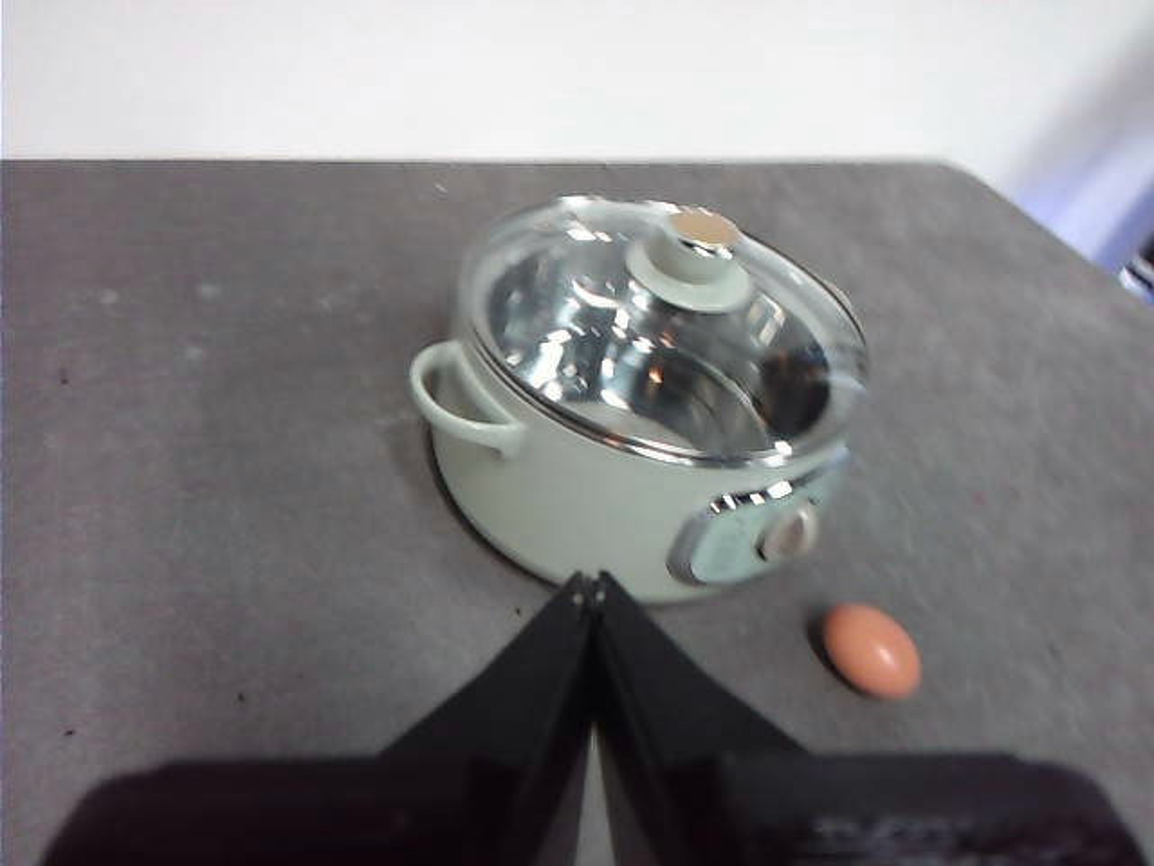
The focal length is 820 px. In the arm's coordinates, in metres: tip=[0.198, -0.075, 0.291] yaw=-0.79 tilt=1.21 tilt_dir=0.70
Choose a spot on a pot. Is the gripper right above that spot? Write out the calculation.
Pot: at (612, 451)
Where the gripper would land: below the picture
Error right in the picture: about 0.041 m
Error up in the picture: about 0.197 m
Picture right, in the arm's axes = (cos(yaw), sin(yaw)) = (cos(-0.79), sin(-0.79)) = (0.704, -0.710)
Picture up, in the arm's axes = (-sin(yaw), cos(yaw)) = (0.710, 0.704)
Move = error right * picture right + error up * picture up = 0.041 * (0.704, -0.710) + 0.197 * (0.710, 0.704) = (0.169, 0.110) m
Target = tip + move = (0.198, -0.075) + (0.169, 0.110) = (0.367, 0.035) m
Length of the move = sqrt(0.169^2 + 0.110^2) = 0.202 m
Lined up (within 0.02 m)? 0.202 >= 0.02, so no
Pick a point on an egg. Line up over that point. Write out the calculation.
Egg: at (875, 650)
Where the gripper would land: below the picture
Error right in the picture: about 0.216 m
Error up in the picture: about 0.185 m
Picture right, in the arm's axes = (cos(yaw), sin(yaw)) = (cos(-0.79), sin(-0.79)) = (0.704, -0.710)
Picture up, in the arm's axes = (-sin(yaw), cos(yaw)) = (0.710, 0.704)
Move = error right * picture right + error up * picture up = 0.216 * (0.704, -0.710) + 0.185 * (0.710, 0.704) = (0.283, -0.023) m
Target = tip + move = (0.198, -0.075) + (0.283, -0.023) = (0.481, -0.098) m
Length of the move = sqrt(0.283^2 + (-0.023)^2) = 0.284 m
Lined up before moving (within 0.02 m)? 0.284 >= 0.02, so no
